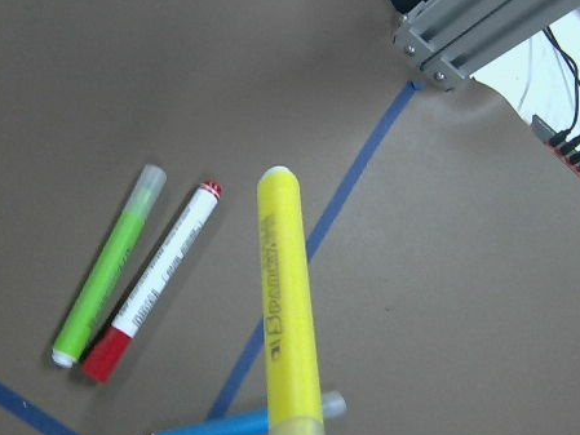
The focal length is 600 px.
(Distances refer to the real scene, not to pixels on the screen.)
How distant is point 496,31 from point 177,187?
0.829ft

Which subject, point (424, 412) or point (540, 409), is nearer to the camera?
point (424, 412)

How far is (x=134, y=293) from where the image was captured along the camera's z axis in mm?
370

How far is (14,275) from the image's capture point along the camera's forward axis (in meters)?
0.354

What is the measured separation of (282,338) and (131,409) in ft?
0.759

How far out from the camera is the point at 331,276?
436mm

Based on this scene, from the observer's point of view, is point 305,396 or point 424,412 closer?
point 305,396

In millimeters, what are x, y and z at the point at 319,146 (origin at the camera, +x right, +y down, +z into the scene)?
(22, -54, 455)

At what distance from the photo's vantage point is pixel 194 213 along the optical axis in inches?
15.48

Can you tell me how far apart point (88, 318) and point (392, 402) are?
0.729ft

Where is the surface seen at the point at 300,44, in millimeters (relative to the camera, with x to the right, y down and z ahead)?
(8, -134, 467)

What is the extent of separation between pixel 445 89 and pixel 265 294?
0.373m

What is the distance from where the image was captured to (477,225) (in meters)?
0.497

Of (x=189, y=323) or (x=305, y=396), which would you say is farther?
(x=189, y=323)

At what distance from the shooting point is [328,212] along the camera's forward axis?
1.466ft

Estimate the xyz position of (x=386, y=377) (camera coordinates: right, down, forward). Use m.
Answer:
(0.070, 0.116, 0.436)

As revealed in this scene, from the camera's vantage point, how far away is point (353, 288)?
44.1 centimetres

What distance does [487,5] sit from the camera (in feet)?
1.393

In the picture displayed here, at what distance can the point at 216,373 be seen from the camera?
389 mm

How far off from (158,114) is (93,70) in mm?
51

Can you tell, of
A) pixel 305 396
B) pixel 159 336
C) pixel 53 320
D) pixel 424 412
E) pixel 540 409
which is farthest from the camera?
pixel 540 409

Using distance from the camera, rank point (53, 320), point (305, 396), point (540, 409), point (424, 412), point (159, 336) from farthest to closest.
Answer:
1. point (540, 409)
2. point (424, 412)
3. point (159, 336)
4. point (53, 320)
5. point (305, 396)

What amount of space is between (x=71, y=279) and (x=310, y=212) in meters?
0.173
